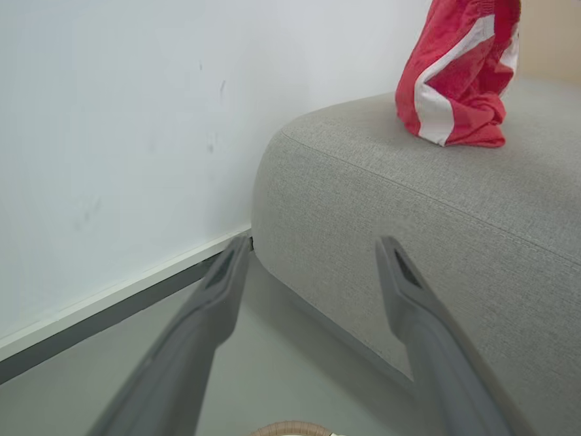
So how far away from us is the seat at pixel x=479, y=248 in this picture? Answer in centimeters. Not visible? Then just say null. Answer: 27.6 centimetres.
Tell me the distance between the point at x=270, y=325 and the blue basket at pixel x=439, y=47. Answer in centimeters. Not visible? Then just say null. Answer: null
